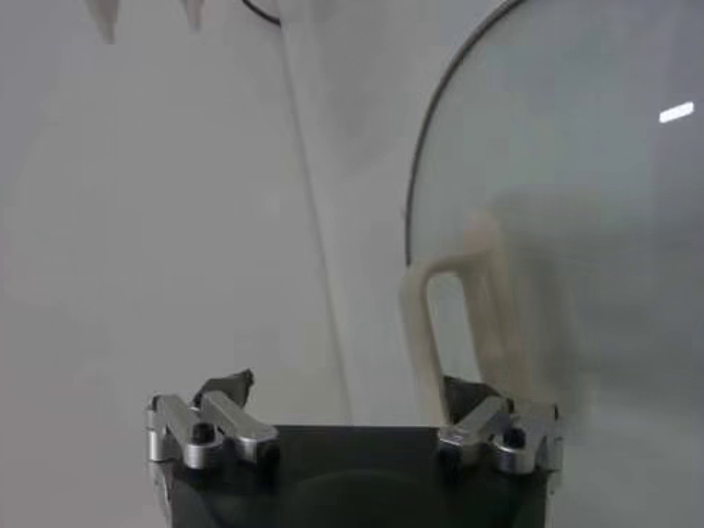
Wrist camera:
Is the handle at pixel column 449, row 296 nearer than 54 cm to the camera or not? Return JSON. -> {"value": true}
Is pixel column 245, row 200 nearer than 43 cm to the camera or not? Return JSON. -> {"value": false}
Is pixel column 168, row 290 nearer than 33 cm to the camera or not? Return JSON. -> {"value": false}
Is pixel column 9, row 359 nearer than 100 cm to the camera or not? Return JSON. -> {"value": true}
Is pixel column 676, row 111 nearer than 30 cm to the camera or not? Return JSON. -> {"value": true}
